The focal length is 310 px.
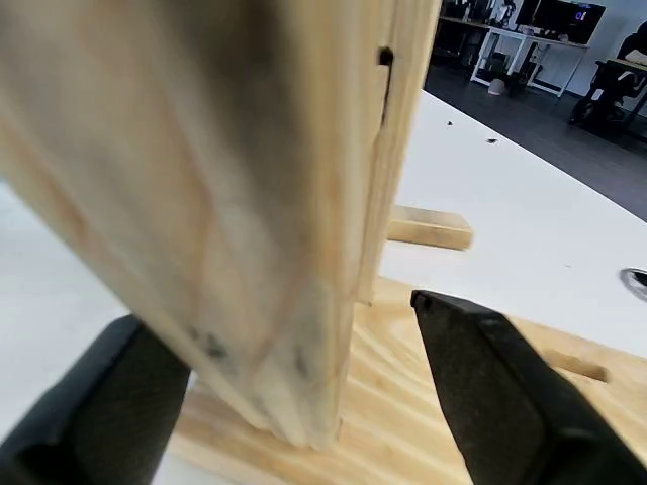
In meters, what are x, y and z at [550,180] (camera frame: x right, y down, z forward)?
(0.292, -0.106, 0.390)

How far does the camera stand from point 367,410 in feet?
0.466

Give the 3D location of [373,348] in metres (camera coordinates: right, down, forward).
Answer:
(0.029, 0.047, 0.170)

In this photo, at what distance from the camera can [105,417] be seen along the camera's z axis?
56 millimetres

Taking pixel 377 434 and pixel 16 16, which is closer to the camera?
pixel 16 16

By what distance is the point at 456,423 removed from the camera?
0.073 metres

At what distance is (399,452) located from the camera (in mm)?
130

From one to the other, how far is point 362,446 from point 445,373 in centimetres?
7.2

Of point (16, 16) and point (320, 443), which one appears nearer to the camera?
point (16, 16)

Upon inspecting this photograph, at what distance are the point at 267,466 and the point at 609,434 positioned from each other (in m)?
0.111

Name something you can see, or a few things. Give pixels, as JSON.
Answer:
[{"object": "shorter leg", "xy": [294, 202]}]

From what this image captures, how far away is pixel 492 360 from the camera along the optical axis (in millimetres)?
61

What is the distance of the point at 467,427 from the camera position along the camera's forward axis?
0.225 ft

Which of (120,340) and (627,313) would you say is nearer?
(120,340)

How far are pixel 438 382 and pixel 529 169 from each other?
0.439 meters

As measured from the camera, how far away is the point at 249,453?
122 mm

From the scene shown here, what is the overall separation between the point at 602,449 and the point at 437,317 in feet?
0.143

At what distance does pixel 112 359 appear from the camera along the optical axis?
60 millimetres
